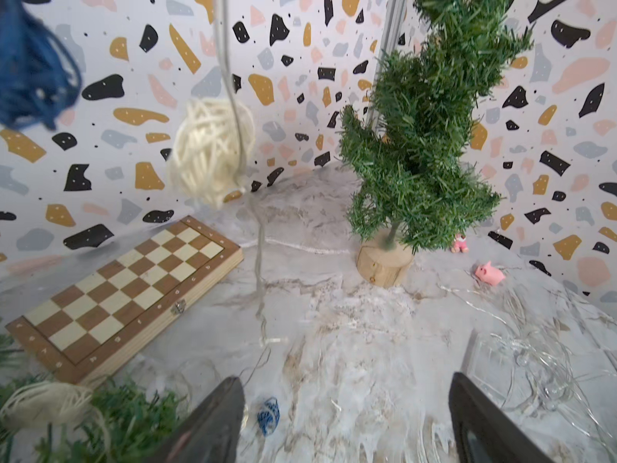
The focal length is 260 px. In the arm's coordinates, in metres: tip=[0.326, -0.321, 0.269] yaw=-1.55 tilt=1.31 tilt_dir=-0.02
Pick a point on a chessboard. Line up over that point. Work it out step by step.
Chessboard: pixel (128, 292)
Where the gripper would land: below the image
Error right in the image ~ -0.260 m
Error up in the image ~ 0.176 m
Image right, in the arm's axes = (cos(yaw), sin(yaw)) = (cos(-1.55), sin(-1.55)) = (0.021, -1.000)
Image up, in the arm's axes = (-sin(yaw), cos(yaw)) = (1.000, 0.021)
Move = error right * image right + error up * image up = -0.260 * (0.021, -1.000) + 0.176 * (1.000, 0.021) = (0.171, 0.264) m
Goal = tip + move = (0.326, -0.321) + (0.171, 0.264) = (0.497, -0.057) m
Distance to move = sqrt(0.171**2 + 0.264**2) = 0.315 m
Lined up to begin with (within 0.02 m)? 0.315 >= 0.02, so no
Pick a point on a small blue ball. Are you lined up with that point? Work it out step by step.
Small blue ball: pixel (268, 415)
Where the gripper would land: below the image
Error right in the image ~ -0.054 m
Error up in the image ~ 0.059 m
Image right, in the arm's axes = (cos(yaw), sin(yaw)) = (cos(-1.55), sin(-1.55)) = (0.021, -1.000)
Image up, in the arm's axes = (-sin(yaw), cos(yaw)) = (1.000, 0.021)
Move = error right * image right + error up * image up = -0.054 * (0.021, -1.000) + 0.059 * (1.000, 0.021) = (0.058, 0.055) m
Goal = tip + move = (0.326, -0.321) + (0.058, 0.055) = (0.384, -0.266) m
Distance to move = sqrt(0.058**2 + 0.055**2) = 0.080 m
Lined up (within 0.02 m)? 0.080 >= 0.02, so no
